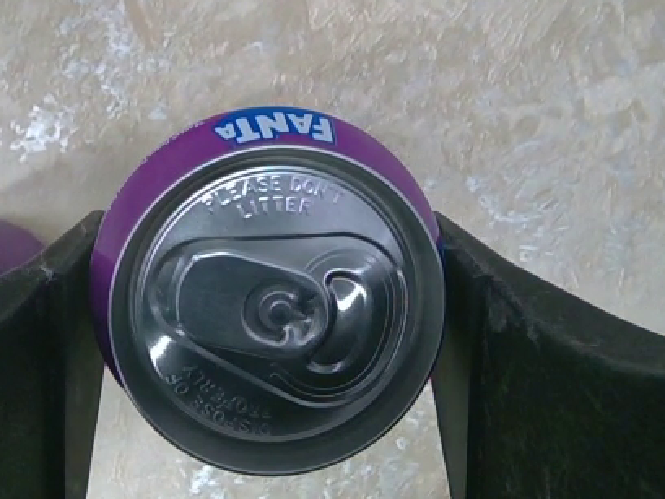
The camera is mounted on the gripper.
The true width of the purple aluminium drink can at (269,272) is 60 mm.
